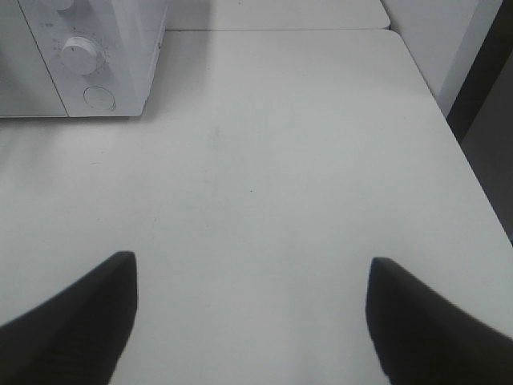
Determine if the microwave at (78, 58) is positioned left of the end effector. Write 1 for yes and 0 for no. 1
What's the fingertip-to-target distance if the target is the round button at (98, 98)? 42.4cm
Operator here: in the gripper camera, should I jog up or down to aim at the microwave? Up
